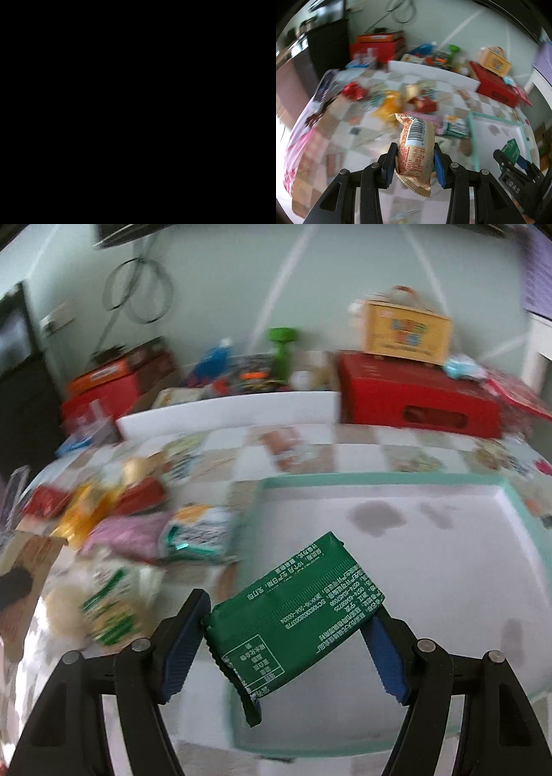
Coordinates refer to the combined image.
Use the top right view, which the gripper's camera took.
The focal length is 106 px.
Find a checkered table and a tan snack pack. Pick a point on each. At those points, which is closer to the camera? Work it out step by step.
Checkered table: at (338, 130), depth ≈ 22.0 cm
Tan snack pack: at (416, 151), depth ≈ 9.4 cm
Depths: 9.4 < 22.0
Closer to the camera: tan snack pack
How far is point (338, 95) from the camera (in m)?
0.254
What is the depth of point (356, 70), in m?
0.405
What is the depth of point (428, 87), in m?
0.358
